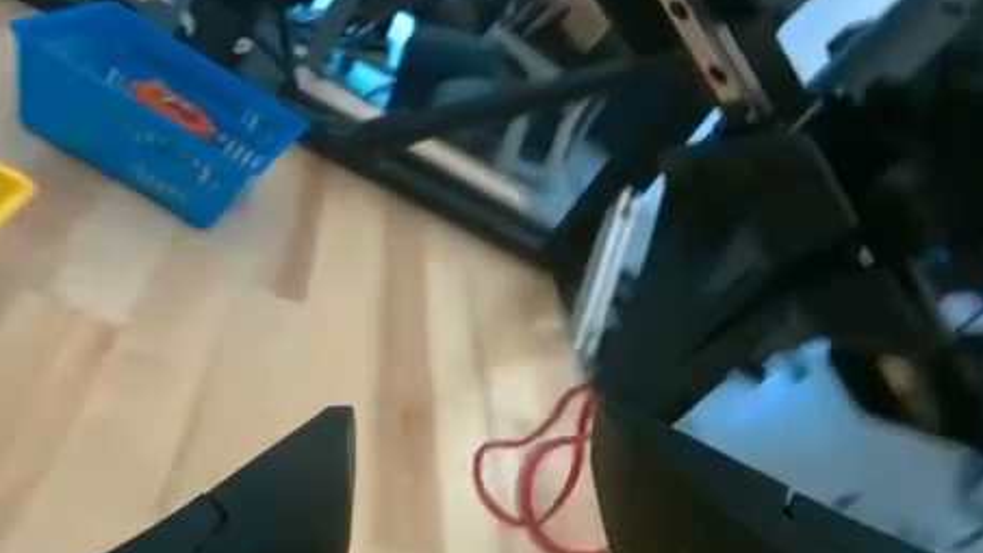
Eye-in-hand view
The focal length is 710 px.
Query: Do you know how wide the blue bin is, in millimeters? Digits only.
Result: 148
Query: How far is the blue bin from me, looking through this camera, in millimeters? Digits only.
Result: 458
